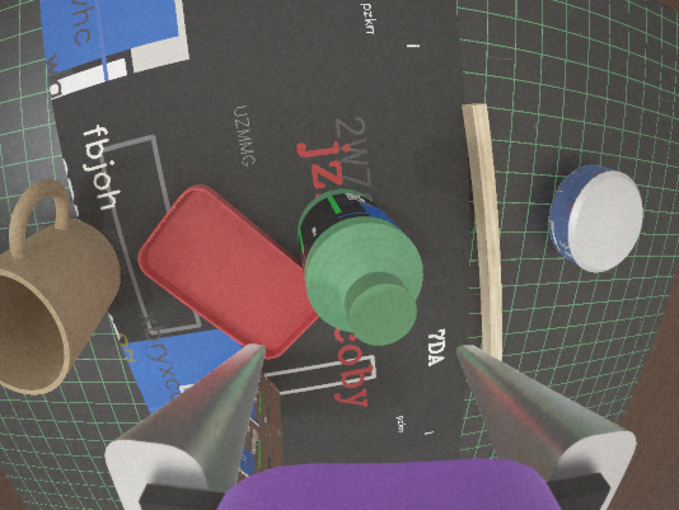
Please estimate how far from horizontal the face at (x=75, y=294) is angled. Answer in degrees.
89°

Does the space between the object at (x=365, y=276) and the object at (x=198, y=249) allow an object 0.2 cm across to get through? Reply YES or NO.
YES

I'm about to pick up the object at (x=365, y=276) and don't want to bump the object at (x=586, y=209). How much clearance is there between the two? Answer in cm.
13.7 cm

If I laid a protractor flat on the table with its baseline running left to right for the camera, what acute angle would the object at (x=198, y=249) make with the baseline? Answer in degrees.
44°

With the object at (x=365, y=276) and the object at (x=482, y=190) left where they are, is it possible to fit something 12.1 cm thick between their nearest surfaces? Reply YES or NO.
NO

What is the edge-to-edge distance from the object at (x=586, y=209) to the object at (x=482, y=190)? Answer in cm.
5.5 cm

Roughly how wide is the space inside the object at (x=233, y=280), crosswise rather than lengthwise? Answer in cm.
7.1 cm

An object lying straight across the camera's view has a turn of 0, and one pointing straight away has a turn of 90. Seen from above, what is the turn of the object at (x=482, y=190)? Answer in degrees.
78°

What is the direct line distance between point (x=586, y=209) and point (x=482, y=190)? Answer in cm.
8.6 cm

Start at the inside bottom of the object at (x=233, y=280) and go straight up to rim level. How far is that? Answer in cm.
1.0 cm

